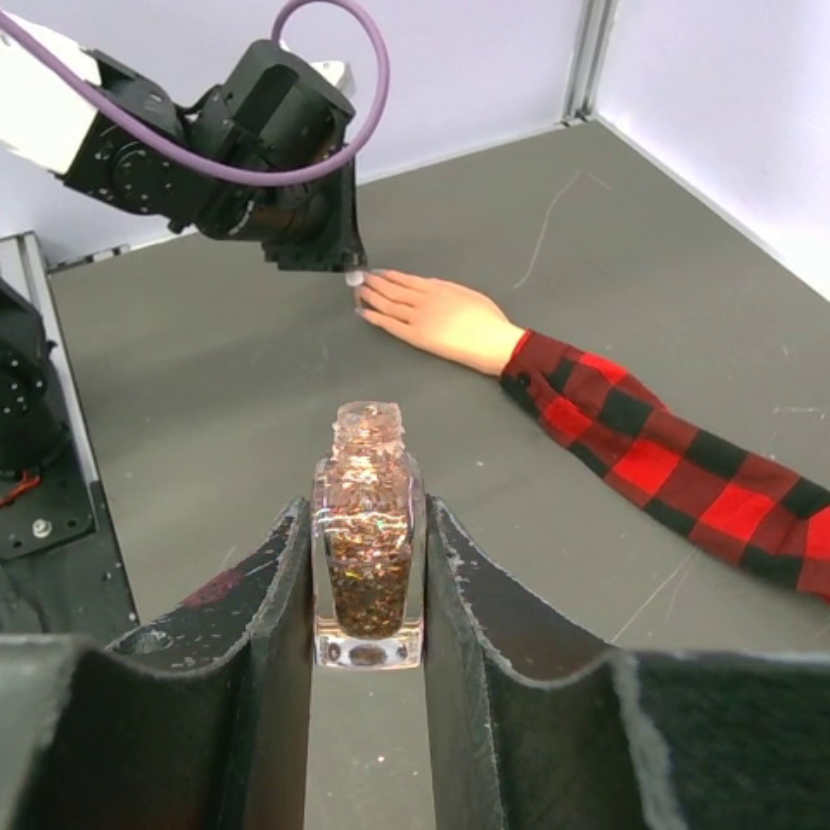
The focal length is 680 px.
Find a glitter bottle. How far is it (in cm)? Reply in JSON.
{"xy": [369, 493], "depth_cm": 12.0}
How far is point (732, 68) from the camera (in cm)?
72.2
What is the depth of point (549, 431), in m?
0.57
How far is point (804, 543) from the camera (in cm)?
46.1
